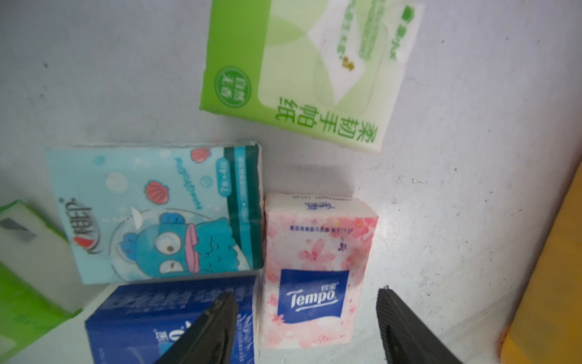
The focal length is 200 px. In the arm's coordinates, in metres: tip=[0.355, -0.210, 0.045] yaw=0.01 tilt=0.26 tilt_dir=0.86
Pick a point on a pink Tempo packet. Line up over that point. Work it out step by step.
Pink Tempo packet: at (317, 270)
Spot straight below the gripper: (297, 295)
Gap right in the picture: about 0.009 m
Gap up in the picture: about 0.012 m
Picture right, in the arm's axes = (cos(yaw), sin(yaw)) = (cos(0.01), sin(0.01)) = (1.000, 0.010)
Picture up, in the arm's axes = (-sin(yaw), cos(yaw)) = (-0.010, 1.000)
Move = gap right * picture right + gap up * picture up = 0.009 * (1.000, 0.010) + 0.012 * (-0.010, 1.000) = (0.009, 0.012) m
Goal = tip + move = (0.355, -0.210) + (0.009, 0.012) = (0.364, -0.198) m
Distance to move = sqrt(0.009^2 + 0.012^2) = 0.015 m
Lined up before the move (within 0.02 m)? 0.015 < 0.02, so yes
